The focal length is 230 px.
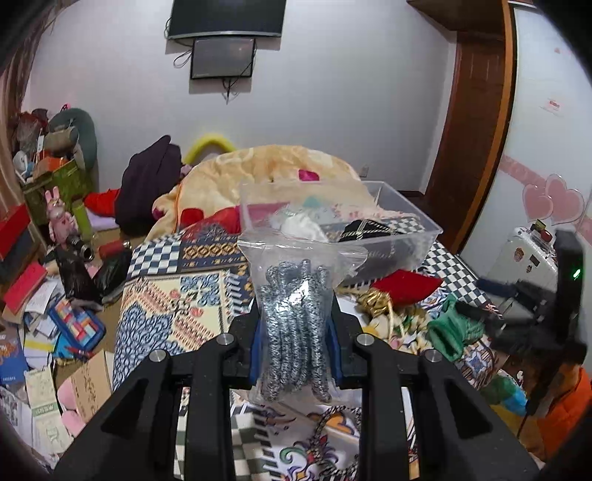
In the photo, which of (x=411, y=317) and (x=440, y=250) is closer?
(x=411, y=317)

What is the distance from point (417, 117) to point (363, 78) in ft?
2.333

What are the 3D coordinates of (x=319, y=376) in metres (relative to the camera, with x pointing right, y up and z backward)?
(0.010, -0.056, -0.081)

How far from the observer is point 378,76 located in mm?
1407

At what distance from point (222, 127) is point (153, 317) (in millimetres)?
1470

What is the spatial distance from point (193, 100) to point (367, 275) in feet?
4.992

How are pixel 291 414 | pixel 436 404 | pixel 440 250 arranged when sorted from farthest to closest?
pixel 440 250
pixel 291 414
pixel 436 404

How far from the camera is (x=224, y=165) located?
0.789 m

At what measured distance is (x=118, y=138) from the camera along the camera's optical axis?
1103mm

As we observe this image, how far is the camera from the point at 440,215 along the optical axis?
2.048 metres

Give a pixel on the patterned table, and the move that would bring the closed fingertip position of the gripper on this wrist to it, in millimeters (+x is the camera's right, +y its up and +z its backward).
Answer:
(174, 308), offset (-142, -45, -98)

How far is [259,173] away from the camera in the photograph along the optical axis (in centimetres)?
79.9

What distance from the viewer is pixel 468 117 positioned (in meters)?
1.445

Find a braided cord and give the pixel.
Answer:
[333, 436]

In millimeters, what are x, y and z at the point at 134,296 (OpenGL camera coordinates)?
(-206, -73, -230)

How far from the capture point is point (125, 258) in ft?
1.805

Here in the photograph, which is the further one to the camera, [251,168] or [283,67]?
[283,67]

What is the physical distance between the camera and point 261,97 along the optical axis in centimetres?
131.8

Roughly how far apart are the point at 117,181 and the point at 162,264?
1.576m
